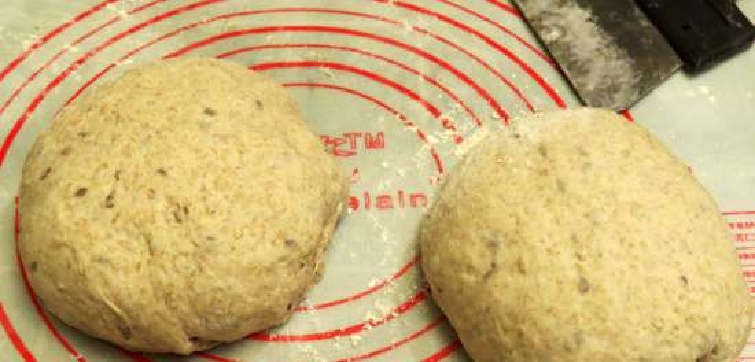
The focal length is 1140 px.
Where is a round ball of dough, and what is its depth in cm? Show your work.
Pixel: (177, 207)
Edges: (21, 254), (334, 161)
Size in pixels = sqrt((334 - 21)^2 + (254 - 161)^2) = 327 px
Physical size ≈ 14.8 cm
Distance = focal length * physical size / size in pixels = 1140 * 14.8 / 327 = 51.6 cm
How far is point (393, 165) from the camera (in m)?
0.600
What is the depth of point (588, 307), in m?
0.495
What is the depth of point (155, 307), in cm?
50.8
